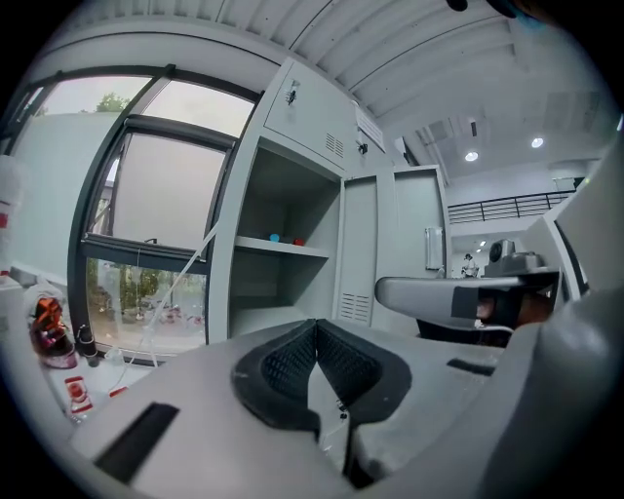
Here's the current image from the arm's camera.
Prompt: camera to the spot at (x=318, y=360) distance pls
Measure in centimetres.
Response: That's 9.8 cm.

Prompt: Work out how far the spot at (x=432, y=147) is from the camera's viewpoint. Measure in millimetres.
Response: About 3497 mm from the camera.

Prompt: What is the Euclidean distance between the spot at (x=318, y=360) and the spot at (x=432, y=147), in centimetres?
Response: Around 624.9 cm, point to point.

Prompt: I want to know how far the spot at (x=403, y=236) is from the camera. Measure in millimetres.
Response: Looks like 303 mm.

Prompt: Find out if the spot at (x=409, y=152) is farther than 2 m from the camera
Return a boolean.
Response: True

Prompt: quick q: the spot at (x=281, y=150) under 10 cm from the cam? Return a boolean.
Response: False

